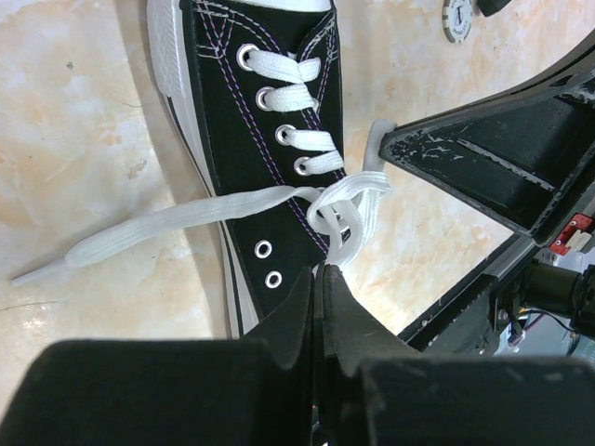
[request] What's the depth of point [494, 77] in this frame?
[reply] The depth is 37 cm.
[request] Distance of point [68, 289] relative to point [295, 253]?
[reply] I get 10 cm.
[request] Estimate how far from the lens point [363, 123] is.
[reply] 26 cm from the camera.
